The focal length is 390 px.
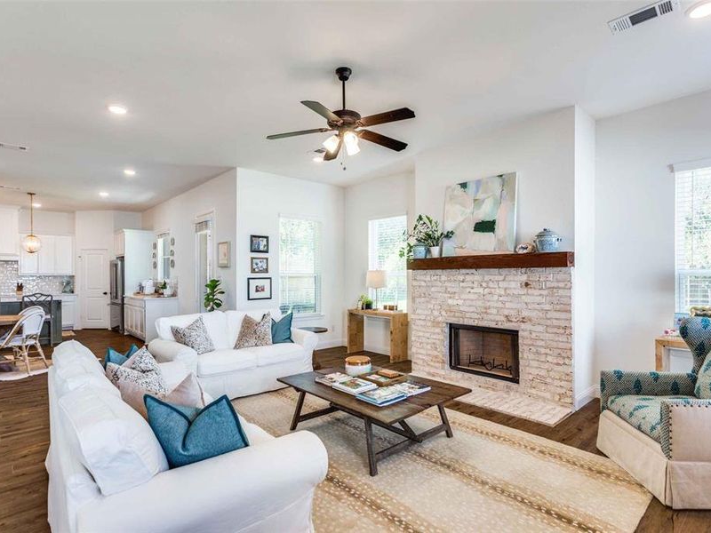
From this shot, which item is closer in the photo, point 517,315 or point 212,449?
point 212,449

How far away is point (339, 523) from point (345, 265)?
5318 mm

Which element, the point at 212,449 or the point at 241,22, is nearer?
the point at 212,449

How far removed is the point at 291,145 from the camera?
4846mm

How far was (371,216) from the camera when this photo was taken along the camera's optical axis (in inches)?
265

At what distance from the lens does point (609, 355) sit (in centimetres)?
420

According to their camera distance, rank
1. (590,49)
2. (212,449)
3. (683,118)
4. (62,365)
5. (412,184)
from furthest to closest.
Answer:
(412,184) → (683,118) → (590,49) → (62,365) → (212,449)

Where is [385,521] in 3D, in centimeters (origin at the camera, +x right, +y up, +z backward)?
(16, -139, -214)

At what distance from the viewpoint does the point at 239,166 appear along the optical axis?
5775 millimetres

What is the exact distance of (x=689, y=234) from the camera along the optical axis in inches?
148

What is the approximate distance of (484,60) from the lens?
9.98 feet

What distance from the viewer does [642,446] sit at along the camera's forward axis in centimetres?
253

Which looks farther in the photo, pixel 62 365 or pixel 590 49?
pixel 590 49

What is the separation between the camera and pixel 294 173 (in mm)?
6238

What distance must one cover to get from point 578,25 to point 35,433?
5202 mm

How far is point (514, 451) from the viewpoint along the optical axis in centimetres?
296

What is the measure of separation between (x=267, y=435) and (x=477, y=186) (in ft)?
11.8

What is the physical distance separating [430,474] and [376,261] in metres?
4.33

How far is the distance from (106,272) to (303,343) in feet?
24.6

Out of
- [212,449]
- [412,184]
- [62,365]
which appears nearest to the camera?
[212,449]

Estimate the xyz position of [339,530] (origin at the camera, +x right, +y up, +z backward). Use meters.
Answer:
(-0.08, -1.38, -2.06)

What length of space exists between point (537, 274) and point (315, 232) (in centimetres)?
387

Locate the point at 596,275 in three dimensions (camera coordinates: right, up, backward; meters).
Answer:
(2.58, -0.10, -4.26)
